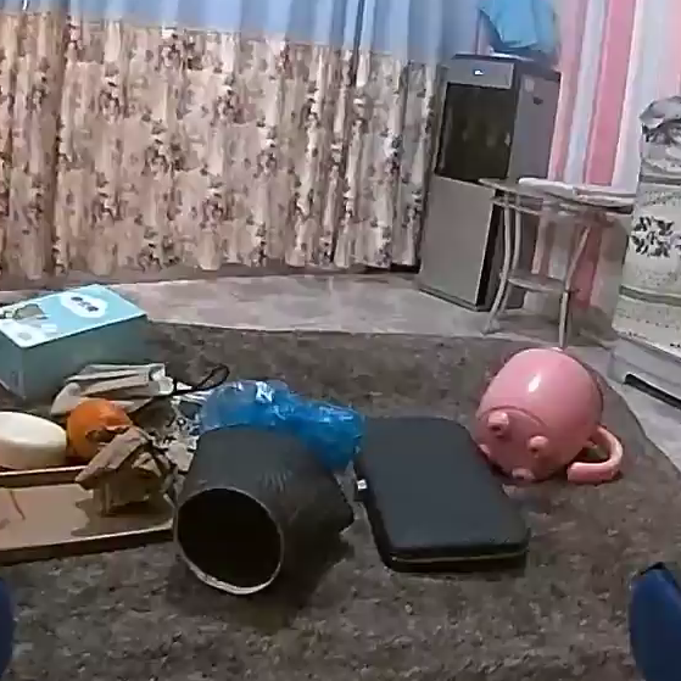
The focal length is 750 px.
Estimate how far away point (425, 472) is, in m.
0.450
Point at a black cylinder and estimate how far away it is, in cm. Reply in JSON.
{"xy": [236, 529], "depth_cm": 35.6}
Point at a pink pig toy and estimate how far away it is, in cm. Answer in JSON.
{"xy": [541, 408], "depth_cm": 46.6}
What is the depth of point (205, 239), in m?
2.875
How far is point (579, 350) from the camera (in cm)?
258.0
